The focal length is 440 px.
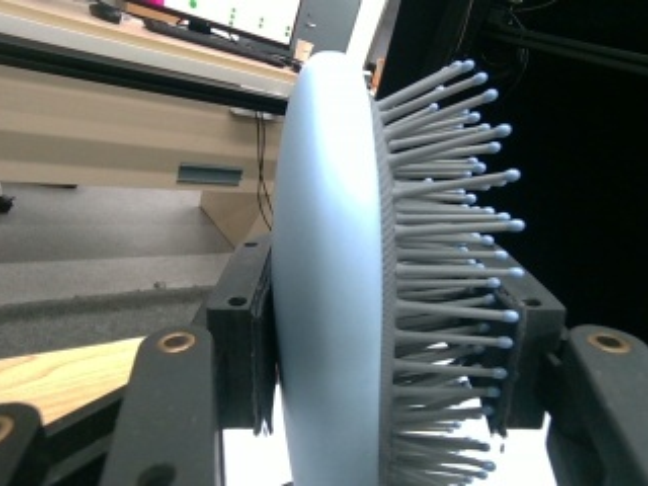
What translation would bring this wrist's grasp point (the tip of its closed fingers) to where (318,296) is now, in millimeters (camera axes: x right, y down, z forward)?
(-10, 1, -42)

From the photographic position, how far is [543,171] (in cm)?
119.2

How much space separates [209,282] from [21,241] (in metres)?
0.611

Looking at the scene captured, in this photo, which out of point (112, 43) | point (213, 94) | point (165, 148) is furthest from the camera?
point (165, 148)

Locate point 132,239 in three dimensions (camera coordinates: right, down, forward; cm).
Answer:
(-70.8, -1.1, 161.9)

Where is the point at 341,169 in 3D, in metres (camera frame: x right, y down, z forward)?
(0.003, -0.012, 0.071)

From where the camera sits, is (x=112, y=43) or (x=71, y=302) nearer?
(x=112, y=43)

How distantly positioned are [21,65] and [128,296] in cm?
76.6

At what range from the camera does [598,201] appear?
1072 mm

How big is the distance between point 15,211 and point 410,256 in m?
1.837

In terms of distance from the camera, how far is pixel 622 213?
1026 mm

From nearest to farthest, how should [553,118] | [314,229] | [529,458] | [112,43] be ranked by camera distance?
[314,229] → [529,458] → [112,43] → [553,118]

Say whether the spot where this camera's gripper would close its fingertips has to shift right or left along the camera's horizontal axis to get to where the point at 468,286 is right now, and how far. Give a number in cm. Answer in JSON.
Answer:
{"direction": "right", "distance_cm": 2.0}

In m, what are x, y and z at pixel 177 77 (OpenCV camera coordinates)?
(-0.292, -0.329, 0.871)

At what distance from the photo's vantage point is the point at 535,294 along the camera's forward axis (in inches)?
3.24

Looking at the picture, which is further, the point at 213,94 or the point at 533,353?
the point at 213,94

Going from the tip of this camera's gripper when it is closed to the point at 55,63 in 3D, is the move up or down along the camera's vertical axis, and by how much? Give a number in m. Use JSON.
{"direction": "up", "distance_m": 0.320}

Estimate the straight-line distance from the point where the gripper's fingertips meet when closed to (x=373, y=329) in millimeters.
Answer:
44

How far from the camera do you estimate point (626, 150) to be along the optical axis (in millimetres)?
1007

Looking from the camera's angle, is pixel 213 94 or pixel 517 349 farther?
pixel 213 94

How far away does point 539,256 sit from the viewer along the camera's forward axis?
3.968 ft

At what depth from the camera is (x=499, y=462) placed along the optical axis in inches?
13.42

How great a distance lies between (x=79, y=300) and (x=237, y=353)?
137.0 centimetres

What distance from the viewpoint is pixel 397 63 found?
1.226m

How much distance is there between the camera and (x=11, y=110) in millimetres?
1019

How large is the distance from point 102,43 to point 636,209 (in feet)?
4.211

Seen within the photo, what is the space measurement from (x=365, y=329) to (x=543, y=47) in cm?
127.2
